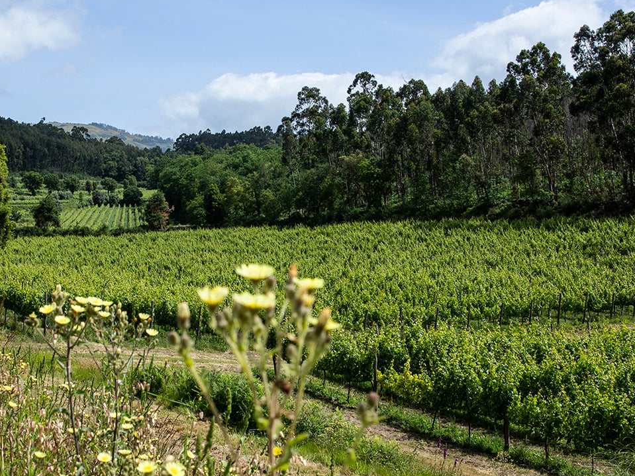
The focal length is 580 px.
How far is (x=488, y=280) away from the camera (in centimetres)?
2540

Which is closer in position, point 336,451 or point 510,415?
point 336,451

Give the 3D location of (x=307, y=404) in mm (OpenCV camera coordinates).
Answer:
(-242, 3285, 11527)

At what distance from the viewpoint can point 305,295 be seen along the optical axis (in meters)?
0.94

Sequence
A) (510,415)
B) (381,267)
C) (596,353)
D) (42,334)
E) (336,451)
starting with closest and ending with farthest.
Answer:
(42,334) < (336,451) < (510,415) < (596,353) < (381,267)

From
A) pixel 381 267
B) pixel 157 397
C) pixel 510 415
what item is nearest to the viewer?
pixel 157 397

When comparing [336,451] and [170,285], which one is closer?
[336,451]

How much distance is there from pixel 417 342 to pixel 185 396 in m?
6.06

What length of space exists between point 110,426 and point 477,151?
5273 centimetres

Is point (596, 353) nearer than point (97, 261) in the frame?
Yes

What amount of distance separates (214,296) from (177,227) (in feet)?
225

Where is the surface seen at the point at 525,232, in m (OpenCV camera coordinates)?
(12.25, -0.38, 36.00)

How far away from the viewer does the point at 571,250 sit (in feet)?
102

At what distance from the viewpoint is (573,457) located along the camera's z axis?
443 inches

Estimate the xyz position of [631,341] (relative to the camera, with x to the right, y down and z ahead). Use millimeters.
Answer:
(7579, 2529, 15006)

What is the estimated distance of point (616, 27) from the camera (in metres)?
41.0

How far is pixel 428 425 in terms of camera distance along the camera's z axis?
483 inches

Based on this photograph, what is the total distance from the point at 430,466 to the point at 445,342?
4698mm

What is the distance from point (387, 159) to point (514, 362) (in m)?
44.3

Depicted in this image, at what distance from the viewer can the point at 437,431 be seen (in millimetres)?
12124

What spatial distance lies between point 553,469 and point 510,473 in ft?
2.62

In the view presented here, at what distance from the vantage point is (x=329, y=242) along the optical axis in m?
41.6

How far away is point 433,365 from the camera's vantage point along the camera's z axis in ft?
46.2
